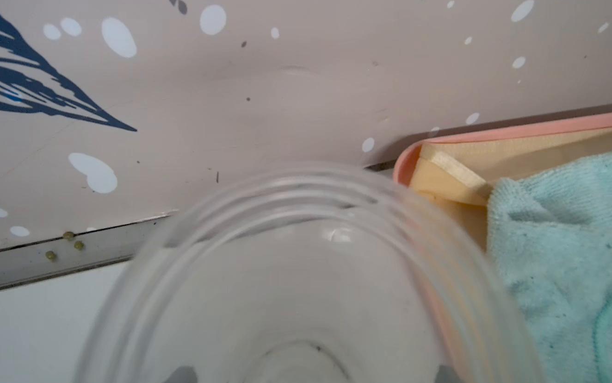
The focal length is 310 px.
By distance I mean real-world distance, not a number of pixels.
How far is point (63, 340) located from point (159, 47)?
0.454 feet

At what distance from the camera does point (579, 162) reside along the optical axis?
178 millimetres

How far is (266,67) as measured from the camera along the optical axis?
15.8 cm

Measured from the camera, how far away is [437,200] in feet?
0.593

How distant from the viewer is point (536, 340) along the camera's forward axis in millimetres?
138

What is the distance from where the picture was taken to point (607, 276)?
5.36 inches

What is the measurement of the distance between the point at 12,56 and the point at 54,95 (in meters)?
0.018

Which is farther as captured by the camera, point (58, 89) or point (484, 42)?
point (484, 42)

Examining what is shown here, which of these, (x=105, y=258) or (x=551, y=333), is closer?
(x=551, y=333)

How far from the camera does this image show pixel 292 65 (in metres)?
0.160

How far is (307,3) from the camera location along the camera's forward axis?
13.9cm

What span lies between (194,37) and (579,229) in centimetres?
18.8

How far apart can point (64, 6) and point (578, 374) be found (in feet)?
0.815

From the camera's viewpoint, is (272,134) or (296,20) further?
(272,134)

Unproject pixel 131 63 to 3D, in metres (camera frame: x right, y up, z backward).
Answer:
(-0.077, 0.052, -0.141)

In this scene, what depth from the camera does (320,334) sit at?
15.5 cm

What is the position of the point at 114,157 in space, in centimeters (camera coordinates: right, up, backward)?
(-10.4, 1.7, -17.3)

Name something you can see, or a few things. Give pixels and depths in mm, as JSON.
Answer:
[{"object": "tray", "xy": [551, 128], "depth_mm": 206}, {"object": "lidless jar", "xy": [299, 338], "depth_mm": 154}]
